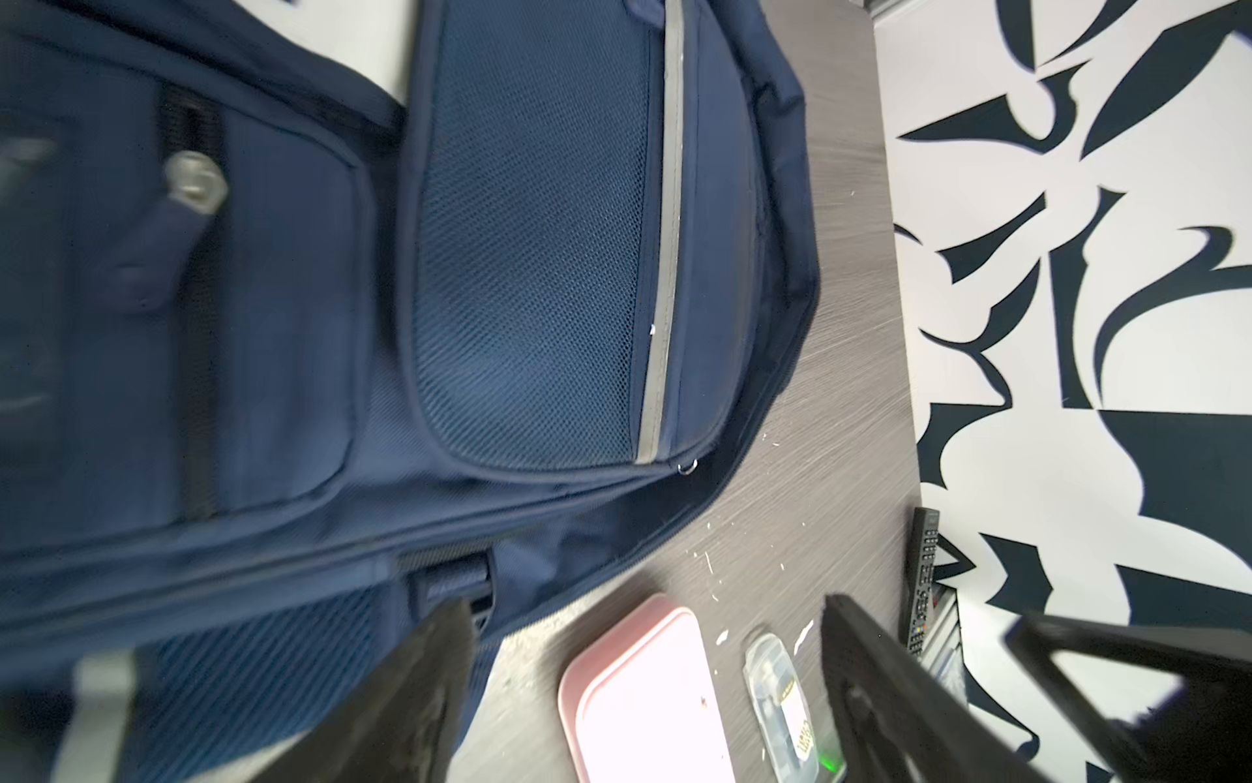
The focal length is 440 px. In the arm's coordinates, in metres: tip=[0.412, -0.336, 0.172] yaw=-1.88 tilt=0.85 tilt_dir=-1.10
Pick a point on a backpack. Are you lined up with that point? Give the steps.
Backpack: pixel (402, 357)
Spot straight below the gripper: (475, 533)
Gap right in the picture ~ -0.031 m
Gap up in the picture ~ 0.062 m
Picture right, in the arm's axes = (cos(yaw), sin(yaw)) = (cos(-1.88), sin(-1.88)) = (-0.304, -0.953)
Picture up, in the arm's axes = (-sin(yaw), cos(yaw)) = (0.953, -0.304)
Move = gap right * picture right + gap up * picture up = -0.031 * (-0.304, -0.953) + 0.062 * (0.953, -0.304) = (0.069, 0.011) m
Target = tip + move = (0.412, -0.336) + (0.069, 0.011) = (0.481, -0.325) m
Length of the move = sqrt(0.069**2 + 0.011**2) = 0.070 m
Lined up (within 0.02 m)? 0.070 >= 0.02, so no
